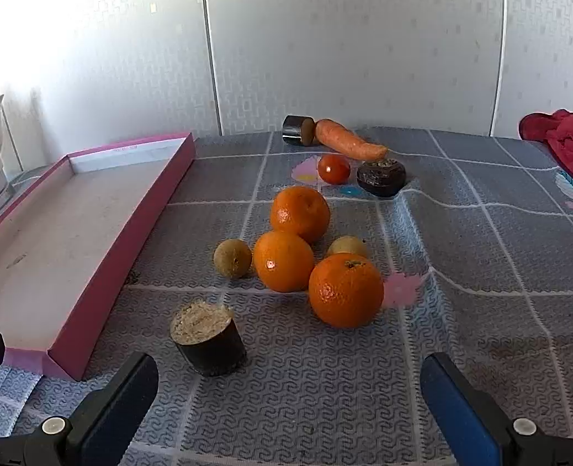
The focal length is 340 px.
**Question:** I'd like the distance from the camera to point (416, 322). In cm, please.
**Answer:** 16.8 cm.

**Question:** I'd like the distance from the camera to point (39, 259). In cm, please.
**Answer:** 24.0 cm.

**Question:** I'd like the distance from the camera to point (526, 194). In cm, please.
**Answer:** 28.3 cm.

**Question:** I'd like the distance from the camera to point (437, 296). In cm, please.
**Answer:** 16.7 cm.

**Question:** I'd like the distance from the camera to point (171, 198). In cm, please.
**Answer:** 30.3 cm.

**Question:** I'd like the distance from the camera to point (148, 260). In cm, please.
**Answer:** 23.1 cm.

**Question:** How far is point (171, 198) from point (526, 194)? In cm, please.
**Answer:** 35.6 cm.

